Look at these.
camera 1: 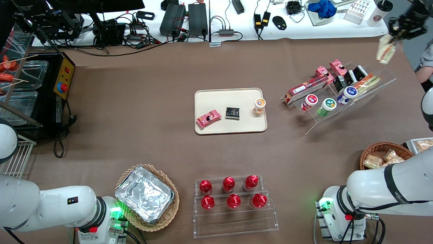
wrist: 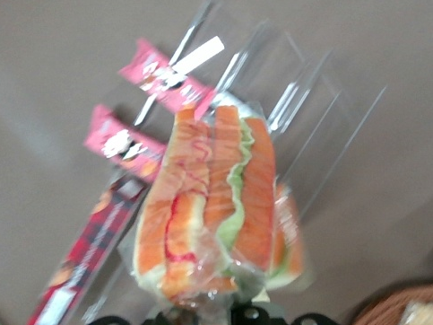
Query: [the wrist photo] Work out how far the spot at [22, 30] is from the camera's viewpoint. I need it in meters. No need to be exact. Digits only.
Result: 0.52
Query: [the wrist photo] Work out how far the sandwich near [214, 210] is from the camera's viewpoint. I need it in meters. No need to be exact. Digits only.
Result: 0.12
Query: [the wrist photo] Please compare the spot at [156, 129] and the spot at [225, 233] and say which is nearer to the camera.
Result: spot at [225, 233]
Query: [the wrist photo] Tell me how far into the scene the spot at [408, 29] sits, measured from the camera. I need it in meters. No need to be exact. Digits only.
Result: 0.50
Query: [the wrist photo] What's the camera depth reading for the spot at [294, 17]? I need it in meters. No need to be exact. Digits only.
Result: 0.50
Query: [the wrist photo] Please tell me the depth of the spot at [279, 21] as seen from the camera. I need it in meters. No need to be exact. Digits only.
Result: 0.50
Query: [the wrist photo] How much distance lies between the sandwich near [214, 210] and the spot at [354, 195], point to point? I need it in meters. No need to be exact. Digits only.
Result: 0.47
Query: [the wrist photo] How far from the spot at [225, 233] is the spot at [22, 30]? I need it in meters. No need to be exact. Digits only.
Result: 0.53
